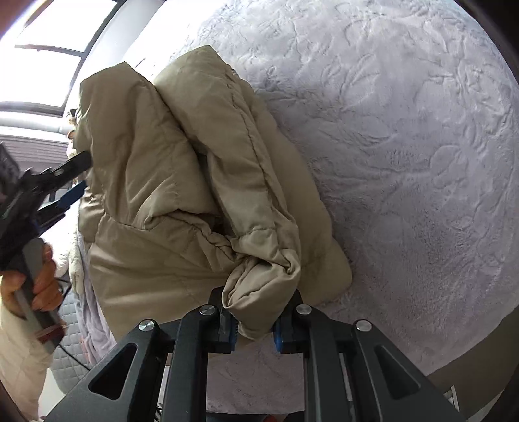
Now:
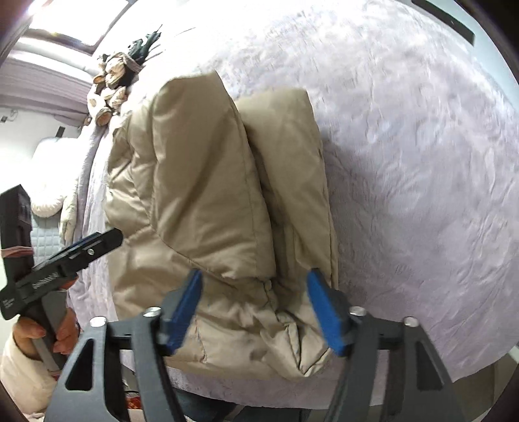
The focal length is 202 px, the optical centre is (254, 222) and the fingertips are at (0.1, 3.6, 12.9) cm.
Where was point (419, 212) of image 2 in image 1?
[382, 92]
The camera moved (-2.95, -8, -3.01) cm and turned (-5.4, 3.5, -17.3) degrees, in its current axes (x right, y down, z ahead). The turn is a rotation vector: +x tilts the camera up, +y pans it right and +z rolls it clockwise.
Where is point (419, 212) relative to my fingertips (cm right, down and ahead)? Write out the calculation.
Match in image 1: (382, 92)
Lens distortion: too large to triangulate
Depth ≈ 15.4 cm
Right of the camera ≈ 16.8 cm
Down from the camera ≈ -1.0 cm
From the fingertips = (right, down, depth) − fingertips = (16.8, -1.0, 15.4) − (0.1, 3.6, 12.9) = (16.7, -4.6, 2.5) cm
Is that point where the fingertips would close? no
